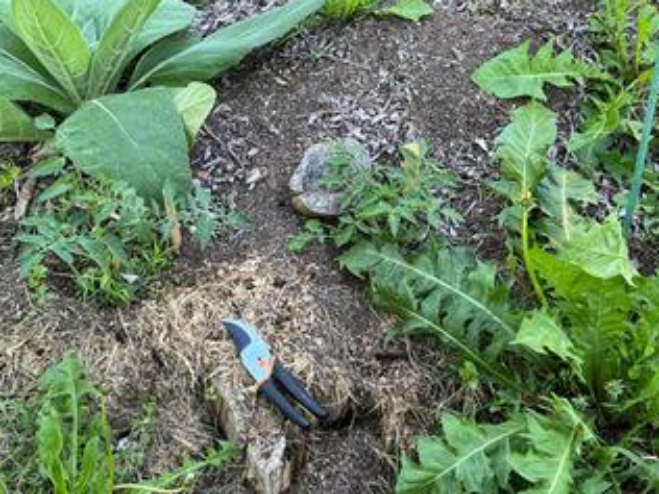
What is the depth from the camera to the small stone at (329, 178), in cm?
301.2
